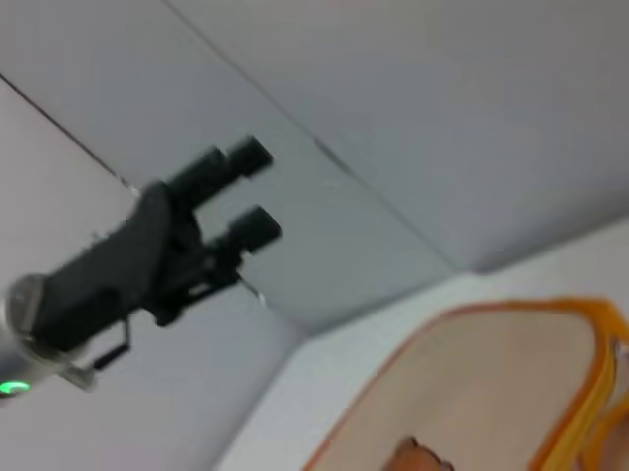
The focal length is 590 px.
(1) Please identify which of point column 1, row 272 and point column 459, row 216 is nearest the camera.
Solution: Point column 459, row 216
